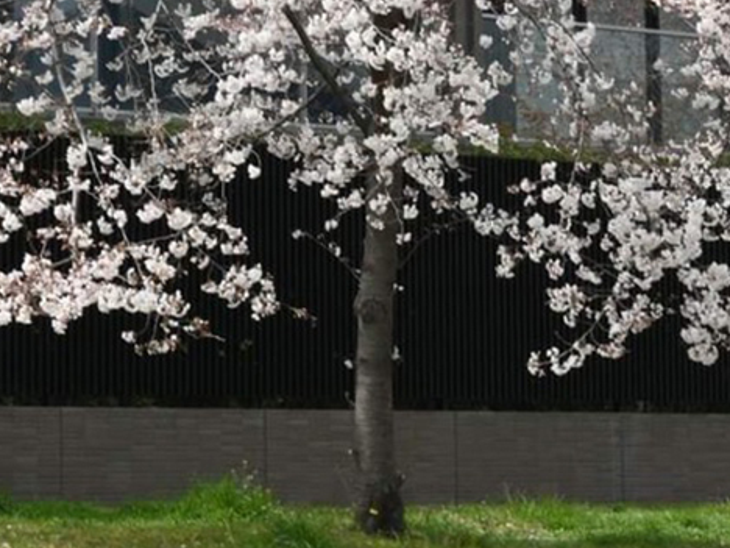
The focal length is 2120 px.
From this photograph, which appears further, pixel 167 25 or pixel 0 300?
pixel 167 25

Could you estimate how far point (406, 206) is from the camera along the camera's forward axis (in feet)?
55.5

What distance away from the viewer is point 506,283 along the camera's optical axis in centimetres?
2065

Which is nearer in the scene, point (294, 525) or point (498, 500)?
point (294, 525)

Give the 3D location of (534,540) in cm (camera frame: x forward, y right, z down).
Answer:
(1621, 129, 203)

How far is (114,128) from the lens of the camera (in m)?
18.9

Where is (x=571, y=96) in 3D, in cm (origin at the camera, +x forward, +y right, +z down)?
(1638, 158, -136)

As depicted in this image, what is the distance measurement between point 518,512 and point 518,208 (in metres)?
3.73

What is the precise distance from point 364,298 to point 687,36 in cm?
880

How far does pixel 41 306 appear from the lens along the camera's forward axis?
13666mm

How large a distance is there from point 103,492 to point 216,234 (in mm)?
2422

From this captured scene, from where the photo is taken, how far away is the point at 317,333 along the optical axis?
1954cm

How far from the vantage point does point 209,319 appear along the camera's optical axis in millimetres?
19027

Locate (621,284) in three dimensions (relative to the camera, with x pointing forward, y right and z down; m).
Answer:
(18.41, 2.20, 0.09)

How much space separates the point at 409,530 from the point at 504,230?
206 inches

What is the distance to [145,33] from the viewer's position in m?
15.8

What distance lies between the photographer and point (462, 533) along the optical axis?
15.6m

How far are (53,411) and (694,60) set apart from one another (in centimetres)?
827

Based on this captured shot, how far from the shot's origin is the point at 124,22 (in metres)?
19.5

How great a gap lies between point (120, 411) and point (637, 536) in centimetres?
466

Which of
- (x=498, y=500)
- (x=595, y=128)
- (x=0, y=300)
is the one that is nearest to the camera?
(x=0, y=300)

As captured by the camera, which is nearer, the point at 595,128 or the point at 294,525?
the point at 294,525

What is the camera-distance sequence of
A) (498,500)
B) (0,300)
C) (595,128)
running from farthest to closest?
(498,500), (595,128), (0,300)
